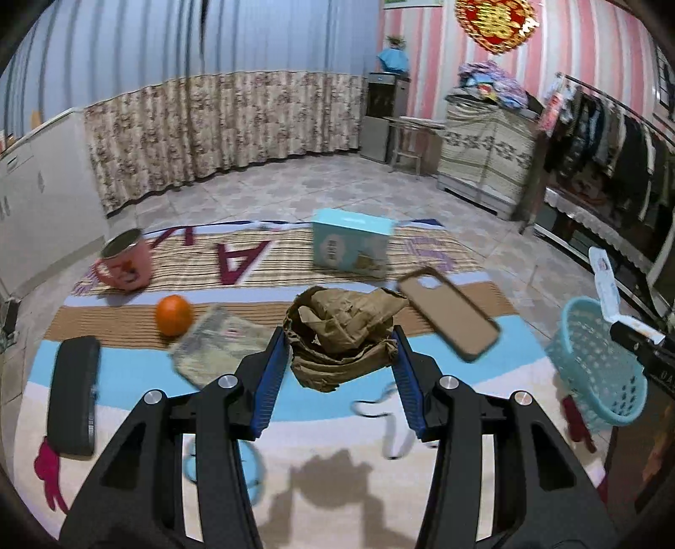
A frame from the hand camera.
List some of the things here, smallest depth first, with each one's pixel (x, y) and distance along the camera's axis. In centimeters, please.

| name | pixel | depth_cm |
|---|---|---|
| orange fruit | [174, 315] | 23.8 |
| pink mug | [127, 256] | 26.3 |
| brown phone case | [470, 332] | 28.0 |
| light blue box | [343, 240] | 34.4 |
| floral curtain | [146, 139] | 148.8 |

